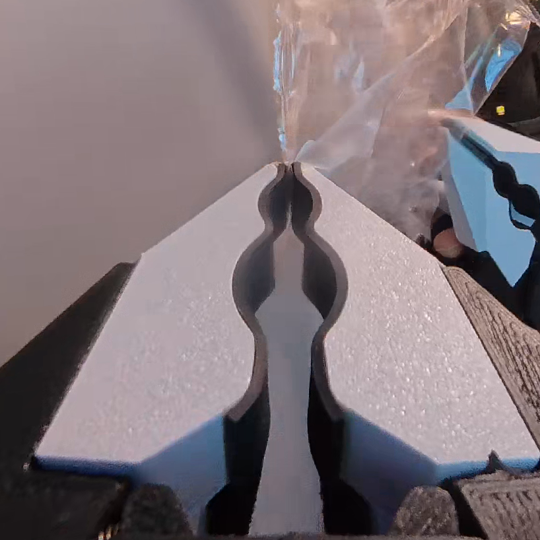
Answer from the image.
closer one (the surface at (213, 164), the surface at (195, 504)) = surface at (195, 504)
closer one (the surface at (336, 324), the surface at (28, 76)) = surface at (336, 324)
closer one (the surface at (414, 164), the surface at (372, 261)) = surface at (372, 261)
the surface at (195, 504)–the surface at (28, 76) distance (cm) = 11.5
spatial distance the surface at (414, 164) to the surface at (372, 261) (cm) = 9.6
